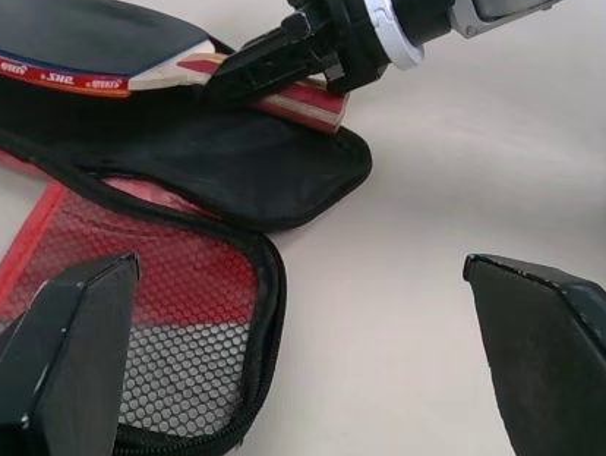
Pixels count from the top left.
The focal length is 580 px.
Report the depth value at the spot at pixel x=359, y=276.
(A) 0.122 m (B) 0.265 m
Answer: (B) 0.265 m
How far does the camera sit from the spot at pixel x=283, y=52?
(A) 0.081 m (B) 0.123 m (C) 0.286 m (D) 0.188 m
Answer: (C) 0.286 m
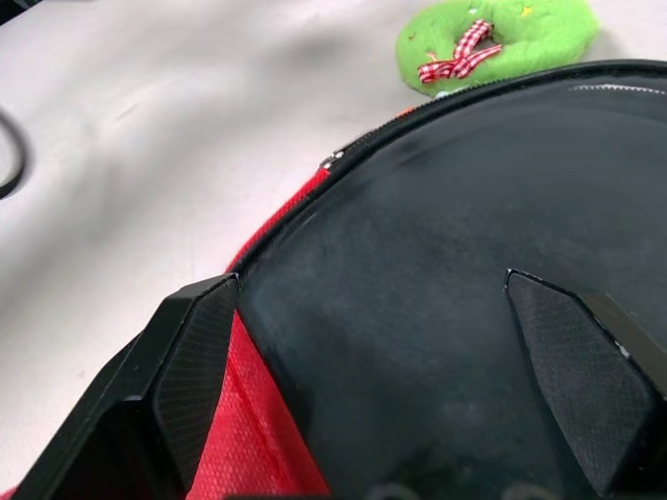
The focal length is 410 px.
Report the depth value at the spot at pixel x=558, y=378.
(A) 0.023 m (B) 0.082 m (C) 0.154 m (D) 0.043 m
Answer: (B) 0.082 m
How far does the camera sit from the paddle near x=489, y=271?
(A) 0.195 m (B) 0.064 m (C) 0.112 m
Answer: (C) 0.112 m
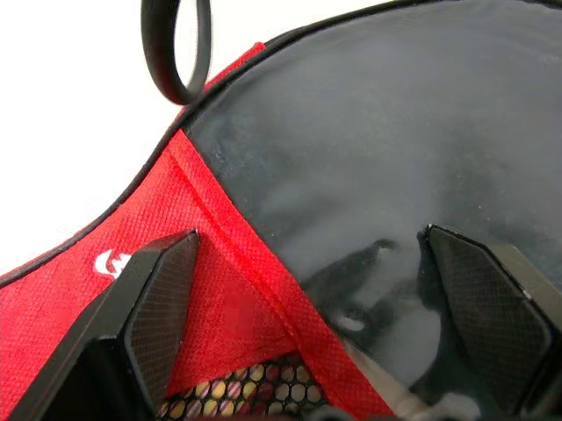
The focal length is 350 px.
Report the depth value at the red fabric near x=219, y=289.
(A) 0.098 m (B) 0.388 m (C) 0.049 m (D) 0.195 m
Answer: (A) 0.098 m
How far does the camera sit from the spot at pixel x=395, y=335?
(A) 0.020 m (B) 0.043 m (C) 0.093 m (D) 0.200 m
Answer: (C) 0.093 m
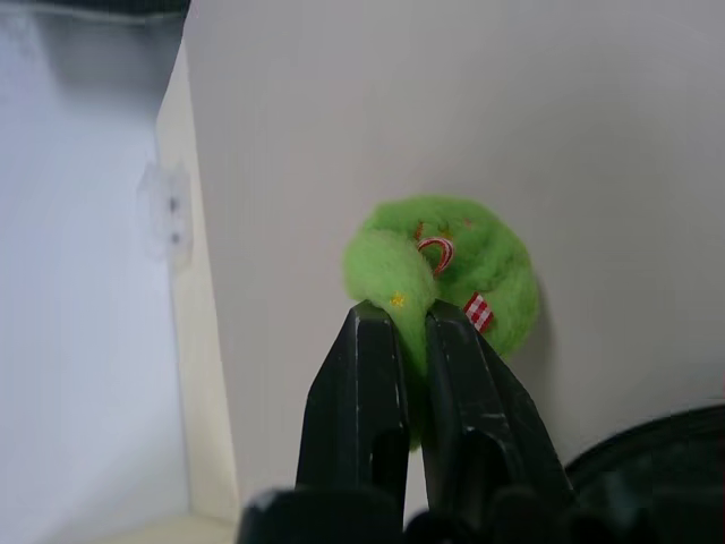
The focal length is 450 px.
Report the depth value at the fuzzy green ball near x=476, y=272.
(A) 0.052 m (B) 0.107 m
Answer: (B) 0.107 m
How far does the camera sit from the spot at pixel x=358, y=331?
(A) 0.048 m (B) 0.119 m (C) 0.189 m (D) 0.075 m
Answer: (D) 0.075 m
